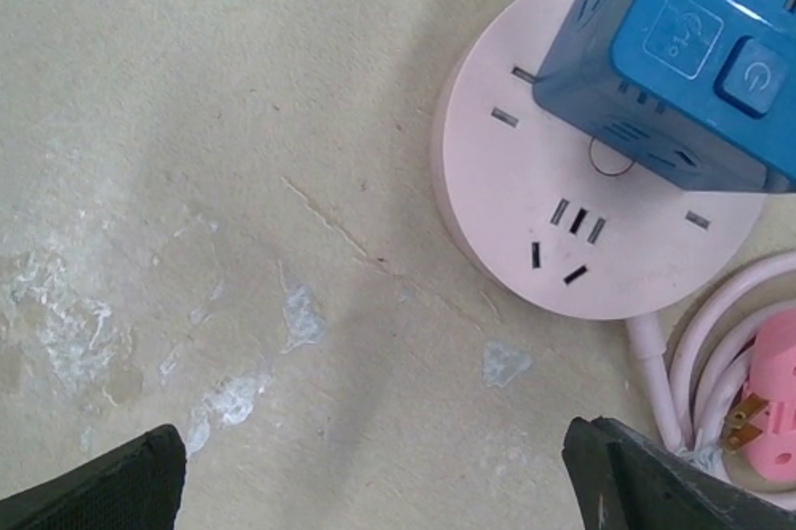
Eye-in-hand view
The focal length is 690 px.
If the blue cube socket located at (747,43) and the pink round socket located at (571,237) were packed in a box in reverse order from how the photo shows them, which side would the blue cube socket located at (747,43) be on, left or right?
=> left
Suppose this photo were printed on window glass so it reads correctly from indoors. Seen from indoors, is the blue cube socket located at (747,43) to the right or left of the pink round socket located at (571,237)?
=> right
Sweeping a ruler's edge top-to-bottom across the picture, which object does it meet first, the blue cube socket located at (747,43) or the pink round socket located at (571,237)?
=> the blue cube socket
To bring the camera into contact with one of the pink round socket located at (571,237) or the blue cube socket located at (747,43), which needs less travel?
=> the blue cube socket
